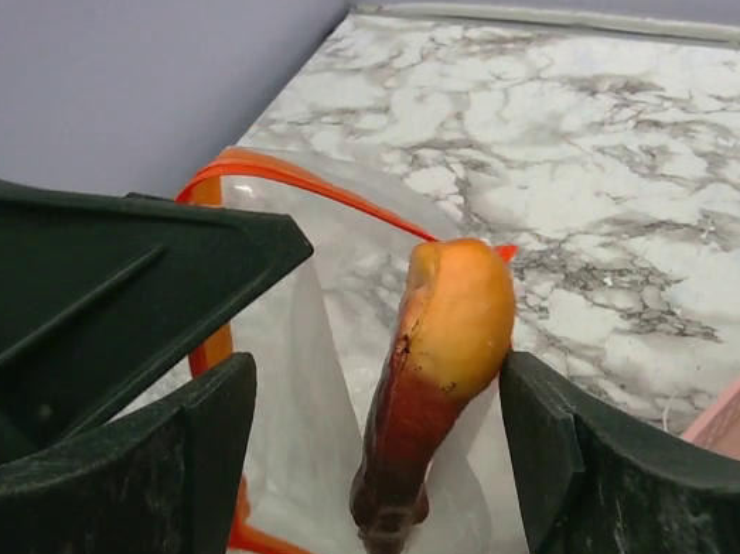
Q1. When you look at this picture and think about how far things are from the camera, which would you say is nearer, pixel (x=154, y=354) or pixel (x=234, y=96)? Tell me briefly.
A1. In the comparison between pixel (x=154, y=354) and pixel (x=234, y=96), the closer to the camera is pixel (x=154, y=354).

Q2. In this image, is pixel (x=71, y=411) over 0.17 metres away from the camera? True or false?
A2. False.

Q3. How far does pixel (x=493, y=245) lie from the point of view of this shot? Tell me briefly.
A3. The camera sees pixel (x=493, y=245) at a depth of 0.485 metres.

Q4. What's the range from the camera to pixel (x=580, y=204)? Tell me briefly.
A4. Pixel (x=580, y=204) is at a depth of 0.481 metres.

